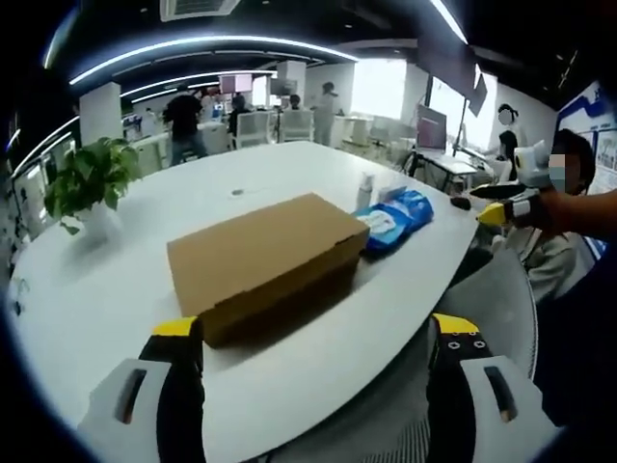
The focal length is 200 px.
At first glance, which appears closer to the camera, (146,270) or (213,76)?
(146,270)

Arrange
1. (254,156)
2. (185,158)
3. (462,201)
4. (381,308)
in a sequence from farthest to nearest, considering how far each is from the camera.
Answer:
(185,158) → (254,156) → (462,201) → (381,308)

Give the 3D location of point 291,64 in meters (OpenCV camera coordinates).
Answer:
(-0.759, -5.085, 4.689)

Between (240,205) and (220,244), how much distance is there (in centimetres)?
29.4

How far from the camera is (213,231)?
288mm

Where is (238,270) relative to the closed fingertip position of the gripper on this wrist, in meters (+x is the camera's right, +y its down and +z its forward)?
(-0.092, -0.001, 0.108)

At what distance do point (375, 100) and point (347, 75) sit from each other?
1198mm

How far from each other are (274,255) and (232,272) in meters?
0.059

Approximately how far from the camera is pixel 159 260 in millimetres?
340

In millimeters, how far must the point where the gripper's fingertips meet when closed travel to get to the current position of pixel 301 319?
178

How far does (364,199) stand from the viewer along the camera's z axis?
1.587 ft

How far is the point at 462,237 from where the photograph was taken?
0.480 meters

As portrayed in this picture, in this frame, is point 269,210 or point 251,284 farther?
point 269,210

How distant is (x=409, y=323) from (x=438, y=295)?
9.6 cm

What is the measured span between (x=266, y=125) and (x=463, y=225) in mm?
2677

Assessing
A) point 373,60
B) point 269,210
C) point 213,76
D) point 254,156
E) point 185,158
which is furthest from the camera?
point 213,76

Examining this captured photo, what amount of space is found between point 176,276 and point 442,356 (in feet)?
0.902

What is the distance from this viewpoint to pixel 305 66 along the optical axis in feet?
16.252

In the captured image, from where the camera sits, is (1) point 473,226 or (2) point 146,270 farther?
(1) point 473,226

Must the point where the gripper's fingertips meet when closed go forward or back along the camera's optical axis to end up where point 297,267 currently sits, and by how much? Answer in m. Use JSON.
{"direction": "forward", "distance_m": 0.123}

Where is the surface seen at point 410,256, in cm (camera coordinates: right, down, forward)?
(20.6, 5.8, 40.9)

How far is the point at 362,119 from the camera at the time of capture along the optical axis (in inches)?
156.02

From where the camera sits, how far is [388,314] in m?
0.291

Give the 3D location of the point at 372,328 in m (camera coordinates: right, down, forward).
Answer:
(0.084, 0.148, 0.271)

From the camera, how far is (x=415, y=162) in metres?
1.023

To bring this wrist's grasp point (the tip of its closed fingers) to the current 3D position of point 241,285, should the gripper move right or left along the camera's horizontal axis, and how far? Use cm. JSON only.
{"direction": "left", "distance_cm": 8.2}

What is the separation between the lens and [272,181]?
68.8 cm
